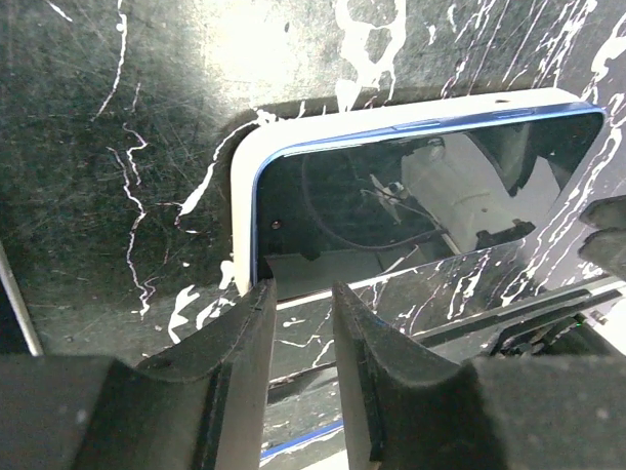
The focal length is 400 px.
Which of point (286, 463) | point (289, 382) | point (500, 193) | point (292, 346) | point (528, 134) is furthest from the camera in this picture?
point (286, 463)

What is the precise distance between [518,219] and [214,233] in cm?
14.5

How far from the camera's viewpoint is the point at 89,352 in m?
0.143

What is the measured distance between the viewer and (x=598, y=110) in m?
0.157

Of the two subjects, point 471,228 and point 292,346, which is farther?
point 292,346

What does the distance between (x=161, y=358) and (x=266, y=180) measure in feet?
0.190

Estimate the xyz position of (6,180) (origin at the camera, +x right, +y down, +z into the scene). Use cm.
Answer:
(-7.5, -1.3, 9.6)

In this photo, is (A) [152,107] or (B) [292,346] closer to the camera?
(A) [152,107]

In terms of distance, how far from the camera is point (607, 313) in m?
0.441

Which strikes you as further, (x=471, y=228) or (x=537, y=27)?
(x=471, y=228)

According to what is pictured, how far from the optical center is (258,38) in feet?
0.339

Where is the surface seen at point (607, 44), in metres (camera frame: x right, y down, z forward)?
(0.123, -0.080, 0.170)

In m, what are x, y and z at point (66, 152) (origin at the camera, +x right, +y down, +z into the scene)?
(-0.062, -0.021, 0.099)

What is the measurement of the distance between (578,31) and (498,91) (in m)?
0.038

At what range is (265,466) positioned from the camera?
0.287 meters

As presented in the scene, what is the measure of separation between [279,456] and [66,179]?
0.256 meters

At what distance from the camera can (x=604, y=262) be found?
0.574 feet

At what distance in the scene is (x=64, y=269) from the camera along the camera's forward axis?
118 mm

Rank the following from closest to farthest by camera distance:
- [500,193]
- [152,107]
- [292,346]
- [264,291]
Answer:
[152,107] → [264,291] → [500,193] → [292,346]

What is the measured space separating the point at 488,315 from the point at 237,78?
0.273m

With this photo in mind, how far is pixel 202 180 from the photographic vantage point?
0.121 m

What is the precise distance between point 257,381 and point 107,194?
0.065 m

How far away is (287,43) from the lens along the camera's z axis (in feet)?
0.353
